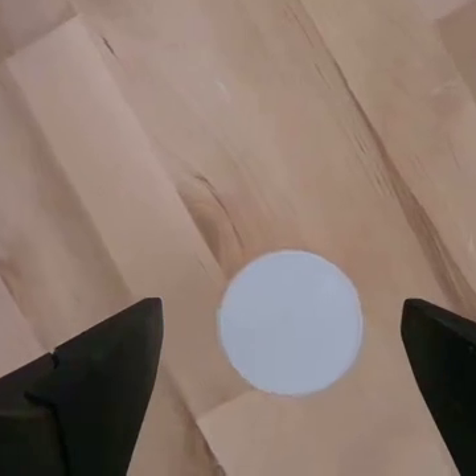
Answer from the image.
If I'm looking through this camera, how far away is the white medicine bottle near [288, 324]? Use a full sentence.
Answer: The white medicine bottle near [288, 324] lies at roughly 5 in from the camera.
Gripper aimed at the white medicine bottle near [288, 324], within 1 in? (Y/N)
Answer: Y
